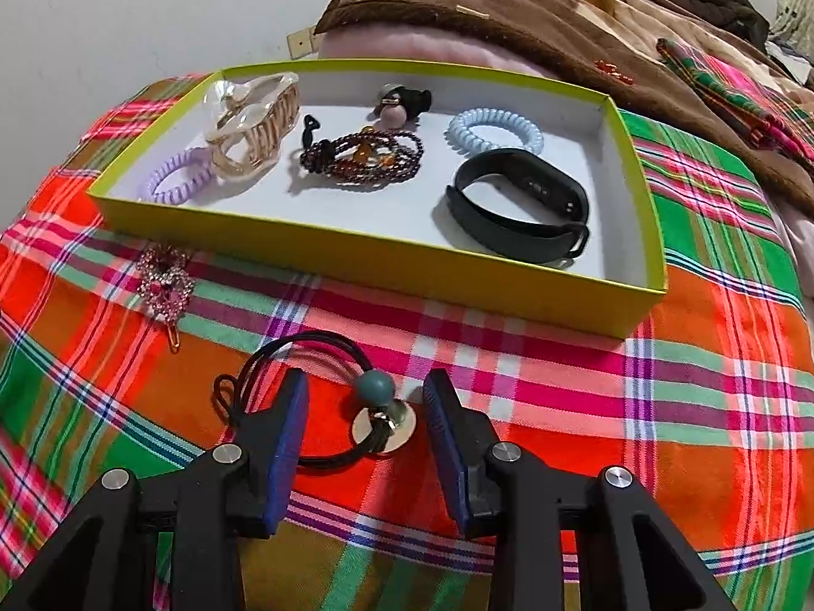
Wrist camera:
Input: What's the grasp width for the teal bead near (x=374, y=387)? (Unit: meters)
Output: 0.012 meters.
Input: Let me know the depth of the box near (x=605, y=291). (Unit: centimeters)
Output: 10.7 centimeters.
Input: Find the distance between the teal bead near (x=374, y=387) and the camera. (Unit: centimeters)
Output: 11.6 centimeters.
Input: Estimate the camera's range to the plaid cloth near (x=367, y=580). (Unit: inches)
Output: 3.6 inches.
